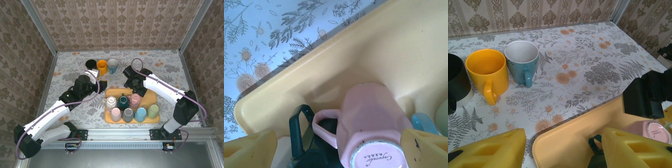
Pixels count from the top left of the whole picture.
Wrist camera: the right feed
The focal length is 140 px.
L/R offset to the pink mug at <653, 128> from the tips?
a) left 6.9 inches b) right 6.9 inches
b
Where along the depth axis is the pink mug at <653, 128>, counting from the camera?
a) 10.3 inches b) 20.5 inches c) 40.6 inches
a
